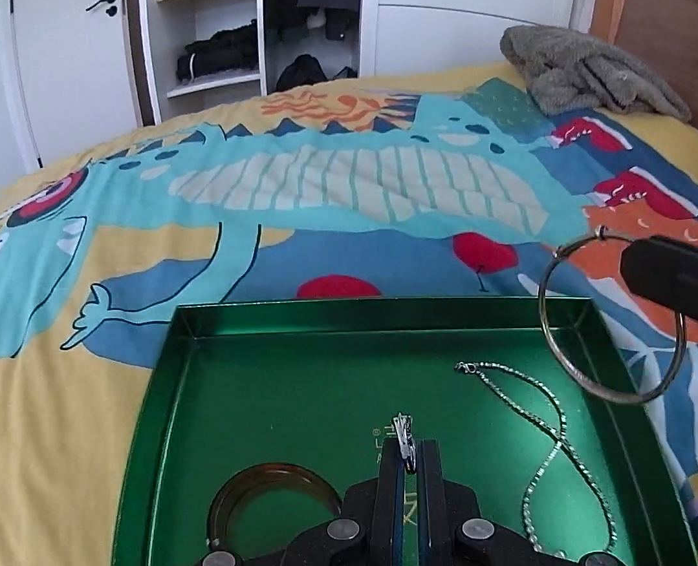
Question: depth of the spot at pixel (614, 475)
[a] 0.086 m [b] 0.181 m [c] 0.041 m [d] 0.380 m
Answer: b

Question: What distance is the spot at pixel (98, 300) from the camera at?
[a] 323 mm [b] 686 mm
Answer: a

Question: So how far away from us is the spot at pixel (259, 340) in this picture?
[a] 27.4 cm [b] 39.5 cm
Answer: a

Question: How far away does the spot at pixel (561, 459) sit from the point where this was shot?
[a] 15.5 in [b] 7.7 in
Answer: b

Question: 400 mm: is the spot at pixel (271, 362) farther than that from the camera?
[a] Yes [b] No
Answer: b

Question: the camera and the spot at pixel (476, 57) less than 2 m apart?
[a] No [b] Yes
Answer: b

